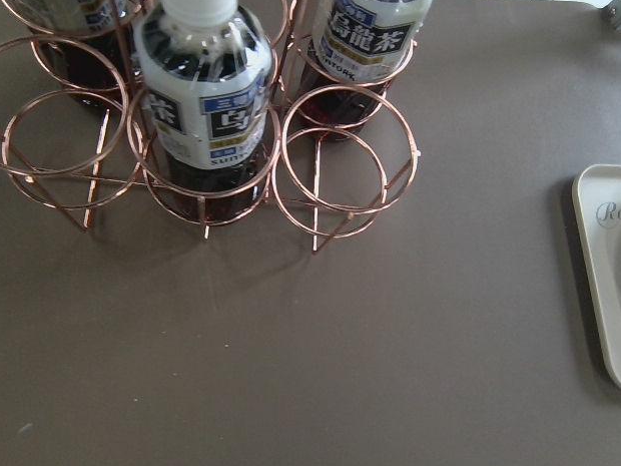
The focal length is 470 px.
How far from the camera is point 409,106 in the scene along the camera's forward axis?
0.439 metres

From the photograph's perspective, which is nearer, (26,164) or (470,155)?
(26,164)

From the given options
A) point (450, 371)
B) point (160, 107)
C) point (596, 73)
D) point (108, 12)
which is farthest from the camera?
point (596, 73)

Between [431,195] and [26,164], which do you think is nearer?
[26,164]

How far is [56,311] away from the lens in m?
0.325

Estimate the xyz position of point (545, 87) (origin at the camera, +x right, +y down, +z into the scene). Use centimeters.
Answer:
(24.4, -15.1, 48.4)

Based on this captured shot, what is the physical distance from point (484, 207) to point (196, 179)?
0.879ft

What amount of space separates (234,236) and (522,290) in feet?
0.842

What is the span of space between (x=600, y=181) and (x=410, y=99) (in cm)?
21.2

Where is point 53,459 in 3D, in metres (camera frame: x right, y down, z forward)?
(-0.168, 0.148, 0.302)

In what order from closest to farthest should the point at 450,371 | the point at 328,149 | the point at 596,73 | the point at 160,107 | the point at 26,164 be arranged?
the point at 160,107
the point at 26,164
the point at 450,371
the point at 328,149
the point at 596,73

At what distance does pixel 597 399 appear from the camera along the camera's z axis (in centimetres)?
40.1

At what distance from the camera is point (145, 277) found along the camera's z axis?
34.5cm

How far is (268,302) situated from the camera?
1.182 feet

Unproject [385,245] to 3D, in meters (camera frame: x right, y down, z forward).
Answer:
(0.063, 0.010, 0.395)

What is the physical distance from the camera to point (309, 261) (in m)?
0.377

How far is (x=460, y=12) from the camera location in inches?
19.10

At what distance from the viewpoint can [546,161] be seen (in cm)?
45.8

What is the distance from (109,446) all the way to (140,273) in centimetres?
11.9

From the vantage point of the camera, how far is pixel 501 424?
1.234 feet

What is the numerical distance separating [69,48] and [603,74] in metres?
0.522

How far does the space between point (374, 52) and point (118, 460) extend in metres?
0.319
